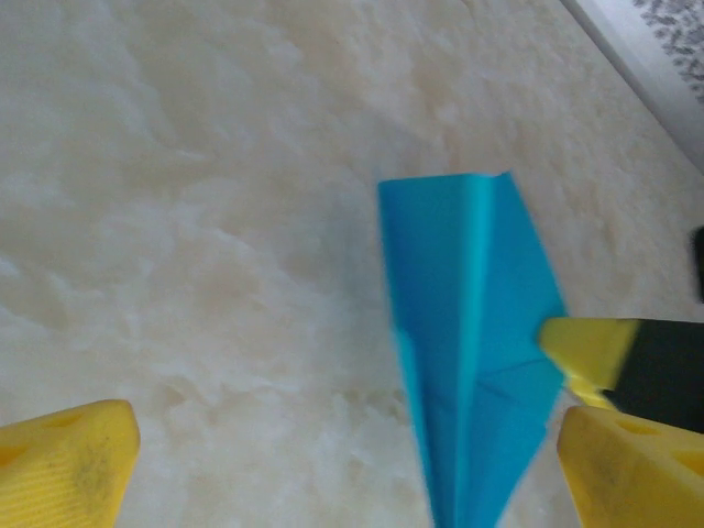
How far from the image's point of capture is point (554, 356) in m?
0.198

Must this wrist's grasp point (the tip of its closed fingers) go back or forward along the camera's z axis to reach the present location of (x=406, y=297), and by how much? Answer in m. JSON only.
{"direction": "forward", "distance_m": 0.096}

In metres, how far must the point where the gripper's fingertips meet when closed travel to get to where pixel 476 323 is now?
0.104

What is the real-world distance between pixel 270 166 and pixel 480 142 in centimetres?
18.7

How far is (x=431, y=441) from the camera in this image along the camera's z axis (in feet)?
0.594

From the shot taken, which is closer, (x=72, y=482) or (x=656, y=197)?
(x=72, y=482)

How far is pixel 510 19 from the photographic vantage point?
384 mm

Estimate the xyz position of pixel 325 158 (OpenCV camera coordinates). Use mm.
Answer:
(-11, -62, 245)

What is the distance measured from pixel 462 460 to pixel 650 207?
51.6 cm

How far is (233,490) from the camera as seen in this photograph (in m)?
0.194

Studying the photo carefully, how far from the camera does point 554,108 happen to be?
415 millimetres

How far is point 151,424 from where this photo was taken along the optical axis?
177mm

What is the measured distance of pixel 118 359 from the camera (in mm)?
173

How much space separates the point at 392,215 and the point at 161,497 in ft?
0.509

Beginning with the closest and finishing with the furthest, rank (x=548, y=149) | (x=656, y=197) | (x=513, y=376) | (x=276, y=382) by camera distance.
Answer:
(x=513, y=376) → (x=276, y=382) → (x=548, y=149) → (x=656, y=197)

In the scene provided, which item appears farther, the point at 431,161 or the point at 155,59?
the point at 431,161

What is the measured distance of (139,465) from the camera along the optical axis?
0.567ft

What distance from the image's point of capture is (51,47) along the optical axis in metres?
0.171

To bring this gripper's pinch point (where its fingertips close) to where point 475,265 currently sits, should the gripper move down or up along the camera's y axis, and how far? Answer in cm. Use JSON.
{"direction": "up", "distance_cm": 3.5}

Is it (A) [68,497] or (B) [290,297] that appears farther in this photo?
(B) [290,297]

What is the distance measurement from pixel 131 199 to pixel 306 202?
8.7cm

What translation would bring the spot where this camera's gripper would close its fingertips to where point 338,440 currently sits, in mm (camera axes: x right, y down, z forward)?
(-4, 58, 136)

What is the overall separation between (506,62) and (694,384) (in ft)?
0.988

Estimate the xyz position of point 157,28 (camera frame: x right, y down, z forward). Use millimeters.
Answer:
(-86, -110, 197)

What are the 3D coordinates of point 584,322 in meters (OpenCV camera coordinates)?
(0.108, 0.025, 0.193)

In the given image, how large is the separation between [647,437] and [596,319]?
13.1 cm

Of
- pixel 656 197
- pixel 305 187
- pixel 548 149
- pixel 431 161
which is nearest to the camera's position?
pixel 305 187
